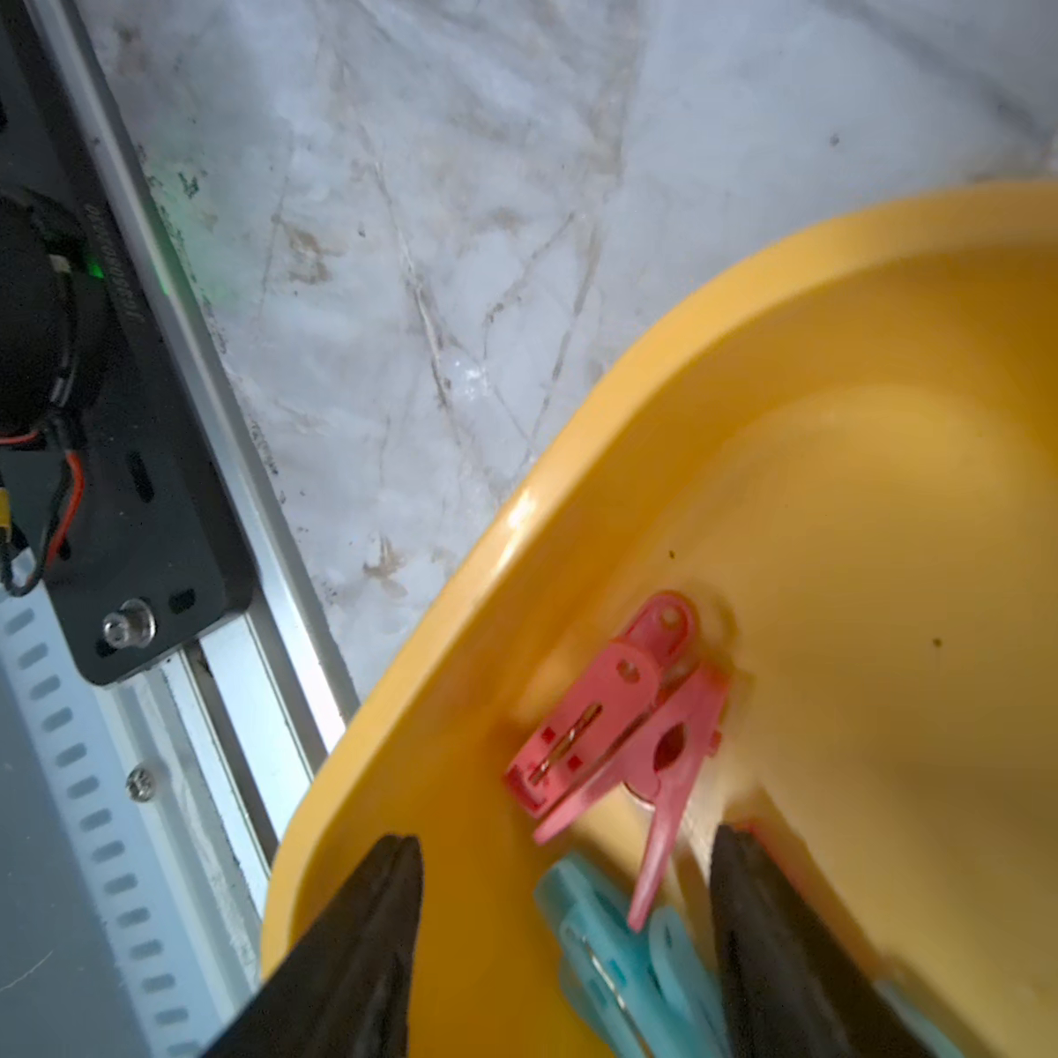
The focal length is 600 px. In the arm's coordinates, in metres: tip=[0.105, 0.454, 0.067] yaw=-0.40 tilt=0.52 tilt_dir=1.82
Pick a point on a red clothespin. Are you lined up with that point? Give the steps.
Red clothespin: at (612, 696)
Where the gripper would land: (622, 777)
Offset right in the image ≈ -0.002 m
Offset up in the image ≈ 0.015 m
Image right, in the arm's axes = (cos(yaw), sin(yaw)) = (cos(-0.40), sin(-0.40)) = (0.921, -0.389)
Image up, in the arm's axes = (-sin(yaw), cos(yaw)) = (0.389, 0.921)
Move = offset right × image right + offset up × image up = -0.002 × (0.921, -0.389) + 0.015 × (0.389, 0.921) = (0.004, 0.015) m
New position = tip + move = (0.105, 0.454) + (0.004, 0.015) = (0.109, 0.469) m
Length of the move = √(0.004² + 0.015²) = 0.016 m
Lined up (within 0.02 m)? 0.016 < 0.02, so yes
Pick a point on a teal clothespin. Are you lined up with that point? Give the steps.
Teal clothespin: at (642, 989)
Where the gripper would land: (622, 777)
Offset right in the image ≈ 0.005 m
Offset up in the image ≈ -0.041 m
Image right, in the arm's axes = (cos(yaw), sin(yaw)) = (cos(-0.40), sin(-0.40)) = (0.921, -0.389)
Image up, in the arm's axes = (-sin(yaw), cos(yaw)) = (0.389, 0.921)
Move = offset right × image right + offset up × image up = 0.005 × (0.921, -0.389) + (-0.041) × (0.389, 0.921) = (-0.011, -0.040) m
New position = tip + move = (0.105, 0.454) + (-0.011, -0.040) = (0.094, 0.414) m
Length of the move = √((-0.011)² + (-0.040)²) = 0.041 m
Lined up (within 0.02 m)? 0.041 ≥ 0.02, so no
